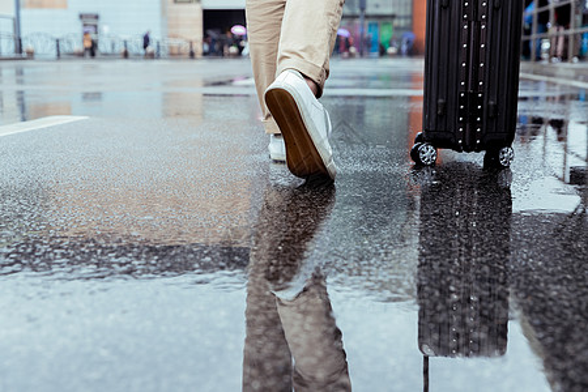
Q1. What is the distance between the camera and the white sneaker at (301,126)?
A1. about 2.97m

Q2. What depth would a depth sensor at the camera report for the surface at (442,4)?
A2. about 3.35m

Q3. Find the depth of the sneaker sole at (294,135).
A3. about 2.99m

